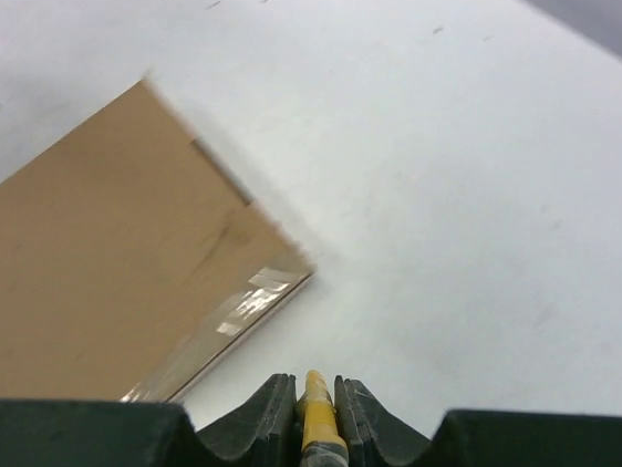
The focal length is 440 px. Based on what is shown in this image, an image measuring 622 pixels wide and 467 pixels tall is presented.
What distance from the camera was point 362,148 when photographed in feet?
1.134

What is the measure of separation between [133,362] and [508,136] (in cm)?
32.3

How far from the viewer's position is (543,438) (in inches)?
1.62

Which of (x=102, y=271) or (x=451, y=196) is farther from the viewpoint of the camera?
(x=451, y=196)

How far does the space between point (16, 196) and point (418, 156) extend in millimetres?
281

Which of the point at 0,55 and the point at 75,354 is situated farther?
the point at 0,55

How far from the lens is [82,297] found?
26.1 cm

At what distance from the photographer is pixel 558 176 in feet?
1.145

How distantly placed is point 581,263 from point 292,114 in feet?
0.847

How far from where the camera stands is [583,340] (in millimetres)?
332

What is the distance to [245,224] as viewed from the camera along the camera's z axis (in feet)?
0.889

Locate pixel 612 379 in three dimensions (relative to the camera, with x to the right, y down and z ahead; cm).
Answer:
(23.3, 11.2, 32.9)

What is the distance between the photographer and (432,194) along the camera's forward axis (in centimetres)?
34.3

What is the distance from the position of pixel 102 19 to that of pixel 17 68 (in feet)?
0.251

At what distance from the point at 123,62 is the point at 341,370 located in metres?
0.295

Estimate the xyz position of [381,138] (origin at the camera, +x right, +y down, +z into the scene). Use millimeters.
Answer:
(56, -75, 347)

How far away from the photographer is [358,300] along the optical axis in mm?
330

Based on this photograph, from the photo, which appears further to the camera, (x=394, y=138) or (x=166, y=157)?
(x=394, y=138)

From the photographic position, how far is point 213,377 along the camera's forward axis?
31.8cm

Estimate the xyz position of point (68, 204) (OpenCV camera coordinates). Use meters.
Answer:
(-0.149, -0.018, 0.268)

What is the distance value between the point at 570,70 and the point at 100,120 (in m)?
0.368
